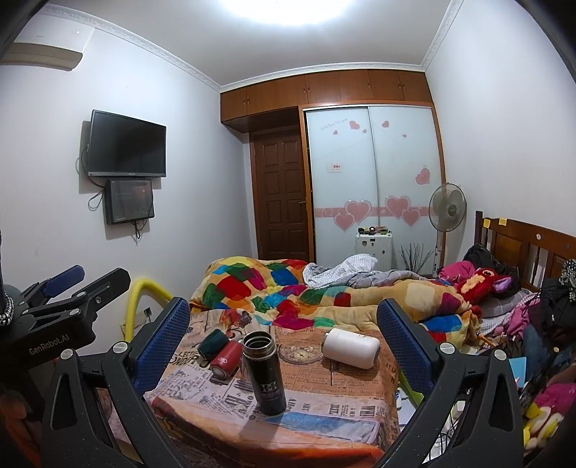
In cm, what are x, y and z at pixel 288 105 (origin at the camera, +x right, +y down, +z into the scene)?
(8.9, -150.5, 221.1)

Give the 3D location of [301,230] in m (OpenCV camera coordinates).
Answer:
(0.290, -0.100, 3.097)

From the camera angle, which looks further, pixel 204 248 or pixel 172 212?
pixel 204 248

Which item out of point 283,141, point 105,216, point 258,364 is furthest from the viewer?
point 283,141

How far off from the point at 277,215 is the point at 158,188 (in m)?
1.851

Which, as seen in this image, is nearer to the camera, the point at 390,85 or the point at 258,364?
the point at 258,364

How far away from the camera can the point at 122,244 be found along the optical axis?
124.6 cm

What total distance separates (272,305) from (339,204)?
5.131 feet

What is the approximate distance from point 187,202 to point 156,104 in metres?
0.979

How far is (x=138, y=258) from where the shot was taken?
1379mm

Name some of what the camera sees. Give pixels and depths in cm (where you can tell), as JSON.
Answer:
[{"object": "white cup", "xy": [351, 347], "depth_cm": 46.4}, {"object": "dark green cup", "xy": [212, 342], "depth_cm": 55.8}, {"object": "red cup", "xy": [225, 360], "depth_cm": 48.3}, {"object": "glass ashtray", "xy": [301, 353]}]

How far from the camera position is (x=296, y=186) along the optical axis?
3006 mm

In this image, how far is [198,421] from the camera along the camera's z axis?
1.096ft

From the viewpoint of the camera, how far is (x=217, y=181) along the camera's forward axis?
97.62 inches

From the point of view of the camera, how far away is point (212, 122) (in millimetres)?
2288

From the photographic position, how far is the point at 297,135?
2866 mm

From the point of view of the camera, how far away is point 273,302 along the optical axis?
1082 millimetres

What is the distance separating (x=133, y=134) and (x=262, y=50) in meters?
1.480
